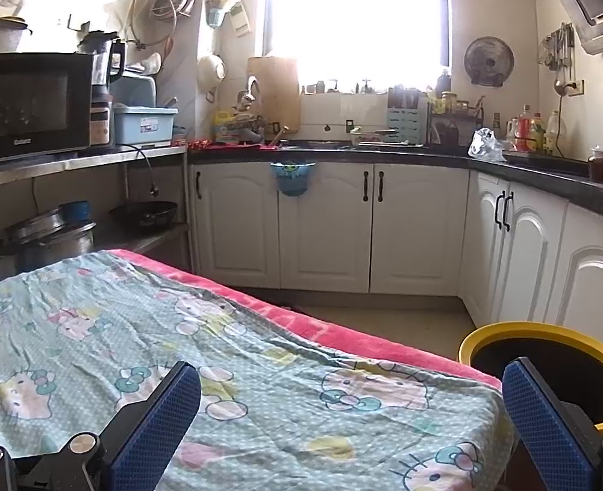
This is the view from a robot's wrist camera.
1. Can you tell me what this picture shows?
A kitchen with cupboards, a dark countertop and a bright window, seen over a cloth-covered surface with two blue-padded gripper fingers in the foreground.
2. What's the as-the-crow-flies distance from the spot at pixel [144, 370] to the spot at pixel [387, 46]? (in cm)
218.7 centimeters
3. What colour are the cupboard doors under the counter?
The cupboard doors are white.
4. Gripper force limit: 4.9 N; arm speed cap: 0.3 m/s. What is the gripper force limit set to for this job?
4.9 N
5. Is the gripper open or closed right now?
It is open.
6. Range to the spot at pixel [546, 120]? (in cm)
166.8 centimeters
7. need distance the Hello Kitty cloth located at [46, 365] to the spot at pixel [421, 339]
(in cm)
139.2 centimeters
